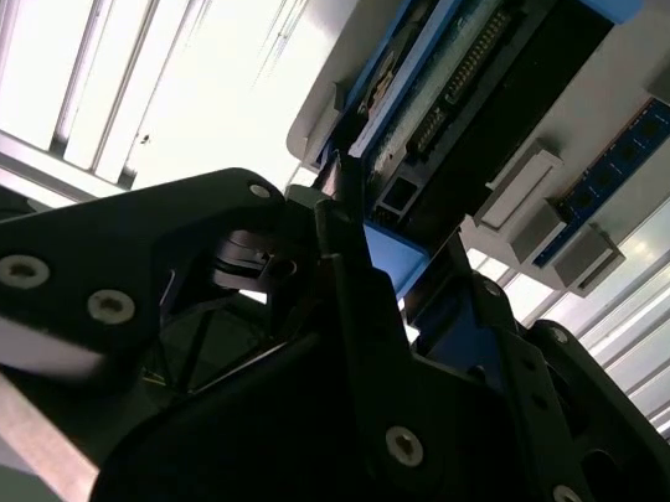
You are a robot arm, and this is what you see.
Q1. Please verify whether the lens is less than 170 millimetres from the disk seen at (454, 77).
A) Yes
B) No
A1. A

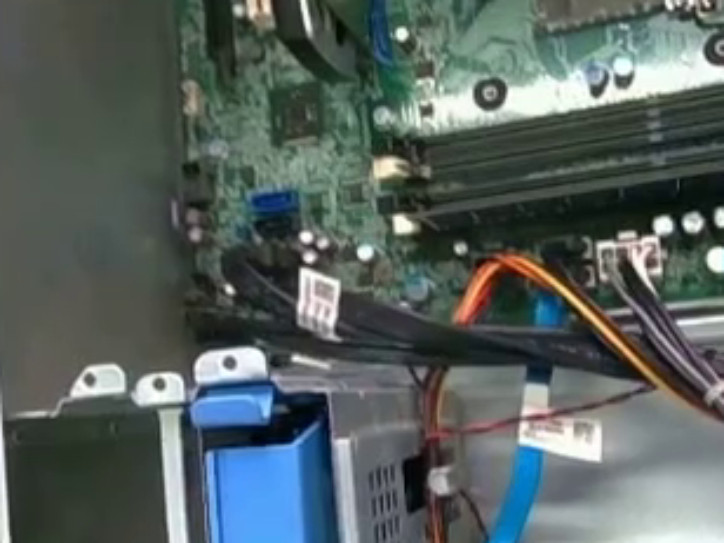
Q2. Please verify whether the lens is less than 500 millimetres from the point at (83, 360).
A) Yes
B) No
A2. A

